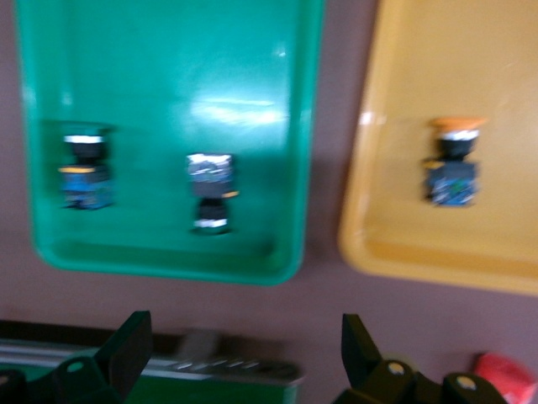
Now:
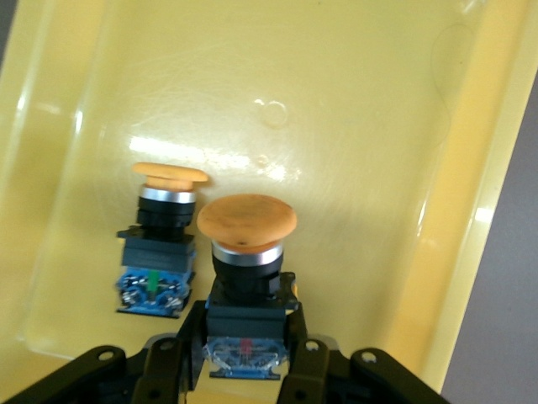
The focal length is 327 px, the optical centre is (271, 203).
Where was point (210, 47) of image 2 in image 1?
[467, 33]
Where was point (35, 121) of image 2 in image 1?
[376, 101]
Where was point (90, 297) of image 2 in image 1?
[397, 204]
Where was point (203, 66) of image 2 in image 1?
[462, 48]
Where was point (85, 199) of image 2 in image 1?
[392, 145]
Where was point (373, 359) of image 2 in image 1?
on the gripper
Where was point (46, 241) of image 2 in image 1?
[372, 173]
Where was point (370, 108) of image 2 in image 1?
out of view
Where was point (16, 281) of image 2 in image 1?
[361, 198]
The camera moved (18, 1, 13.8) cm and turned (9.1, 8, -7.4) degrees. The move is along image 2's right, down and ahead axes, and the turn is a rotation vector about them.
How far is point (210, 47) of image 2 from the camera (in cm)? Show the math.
Match in image 1: (467, 33)
Lens distortion: small
Corrected for the turn = (467, 33) rotated by (-9.1, -8, 7.4) degrees = (415, 123)
Disparity in x = 415 − 210 = 205 px
Pixels from centre = 415 − 271 = 144 px
Depth = (focal length × move right − pixels from centre × move ahead) / disparity = (327 × 18 − 144 × 13.8) / 205 = (5886 − 1987.2) / 205 = 3898.8 / 205 = 19.0 cm
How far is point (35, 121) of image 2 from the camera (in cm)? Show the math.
Match in image 1: (376, 101)
Lens distortion: small
Corrected for the turn = (376, 101) rotated by (-9.1, -8, 7.4) degrees = (333, 169)
Disparity in x = 333 − 35 = 298 px
Pixels from centre = 333 − 271 = 62 px
Depth = (focal length × move right − pixels from centre × move ahead) / disparity = (327 × 18 − 62 × 13.8) / 298 = (5886 − 855.6) / 298 = 5030.4 / 298 = 16.9 cm
